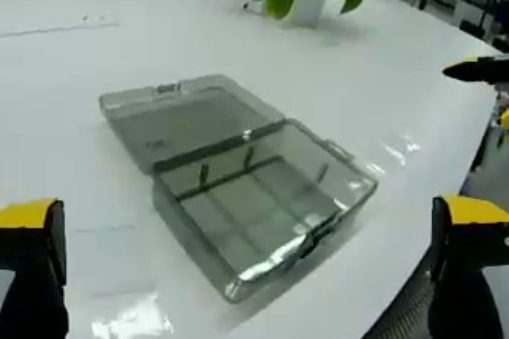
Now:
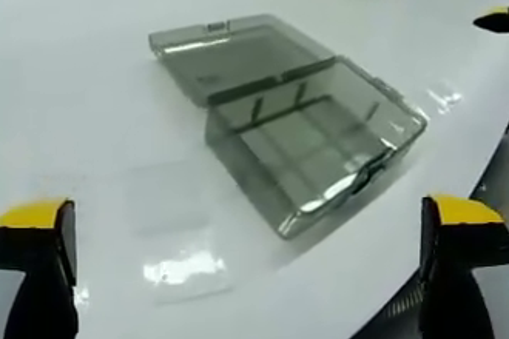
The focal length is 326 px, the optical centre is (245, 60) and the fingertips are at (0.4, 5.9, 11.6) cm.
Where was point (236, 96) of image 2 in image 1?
[182, 163]
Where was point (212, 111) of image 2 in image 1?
[157, 179]
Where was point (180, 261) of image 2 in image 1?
[129, 321]
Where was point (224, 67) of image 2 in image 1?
[172, 131]
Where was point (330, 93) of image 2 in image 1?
[281, 154]
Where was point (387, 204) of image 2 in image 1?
[337, 265]
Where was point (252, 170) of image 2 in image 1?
[195, 238]
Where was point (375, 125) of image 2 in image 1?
[326, 186]
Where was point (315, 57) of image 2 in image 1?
[265, 120]
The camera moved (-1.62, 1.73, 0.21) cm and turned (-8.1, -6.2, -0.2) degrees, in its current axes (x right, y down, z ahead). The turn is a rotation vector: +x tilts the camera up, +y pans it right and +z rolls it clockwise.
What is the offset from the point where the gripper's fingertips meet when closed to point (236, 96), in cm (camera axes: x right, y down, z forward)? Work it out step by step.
Same point in image 1: (182, 163)
Lens distortion: too large to triangulate
Estimated depth ≈ 26.0 cm
Right of the camera = (x - centre x) * depth / focal length = (236 - 245) * 26.0 / 326 = -0.7 cm
Down from the camera = (y - centre y) * depth / focal length = (96 - 60) * 26.0 / 326 = 2.9 cm
From the fingertips = (right, down, depth) - fingertips = (-0.7, 2.9, 26.0) - (0.4, 5.9, 11.6) = (-1.1, -3.0, 14.4) cm
Is that point where the fingertips would close? no
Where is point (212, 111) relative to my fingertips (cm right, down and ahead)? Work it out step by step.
Same point in image 1: (157, 179)
Lens distortion: too large to triangulate
Estimated depth ≈ 22.9 cm
Right of the camera = (x - centre x) * depth / focal length = (212 - 245) * 22.9 / 326 = -2.3 cm
Down from the camera = (y - centre y) * depth / focal length = (111 - 60) * 22.9 / 326 = 3.6 cm
From the fingertips = (right, down, depth) - fingertips = (-2.3, 3.6, 22.9) - (0.4, 5.9, 11.6) = (-2.7, -2.3, 11.3) cm
Is that point where the fingertips would close? no
